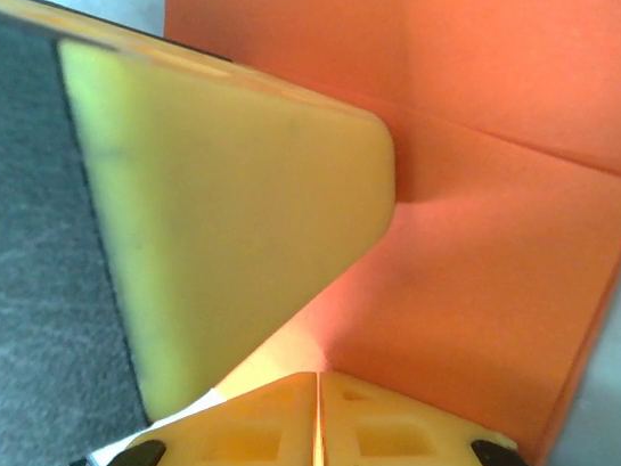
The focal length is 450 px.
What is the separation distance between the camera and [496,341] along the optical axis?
0.210 ft

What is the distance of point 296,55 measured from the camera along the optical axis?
0.08 m

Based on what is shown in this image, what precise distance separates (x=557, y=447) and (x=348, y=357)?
0.04 m

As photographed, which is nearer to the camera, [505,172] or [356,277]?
[505,172]

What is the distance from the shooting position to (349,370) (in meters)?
0.09

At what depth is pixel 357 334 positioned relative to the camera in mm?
84

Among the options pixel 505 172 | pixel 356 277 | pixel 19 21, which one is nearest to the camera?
pixel 19 21

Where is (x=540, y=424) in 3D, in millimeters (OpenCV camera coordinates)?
(32, 27, 62)

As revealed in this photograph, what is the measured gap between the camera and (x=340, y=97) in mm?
72

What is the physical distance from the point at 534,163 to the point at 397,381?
0.04 metres

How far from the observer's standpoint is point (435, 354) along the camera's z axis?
7.2 centimetres

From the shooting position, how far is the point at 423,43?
60mm

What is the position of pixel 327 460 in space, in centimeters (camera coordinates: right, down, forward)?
(0.2, 3.1, 6.0)

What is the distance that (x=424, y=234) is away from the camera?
0.07 metres

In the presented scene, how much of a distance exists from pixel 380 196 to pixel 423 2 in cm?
2.7

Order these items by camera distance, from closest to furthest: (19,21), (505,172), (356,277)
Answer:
(19,21) → (505,172) → (356,277)

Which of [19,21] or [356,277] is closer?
[19,21]

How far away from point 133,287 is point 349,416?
0.159 feet

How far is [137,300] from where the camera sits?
0.03m

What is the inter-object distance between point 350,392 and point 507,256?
38 millimetres

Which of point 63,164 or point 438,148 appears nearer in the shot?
point 63,164

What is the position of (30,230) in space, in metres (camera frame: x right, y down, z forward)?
(-0.019, 0.000, 0.030)

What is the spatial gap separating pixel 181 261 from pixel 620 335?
0.166 feet
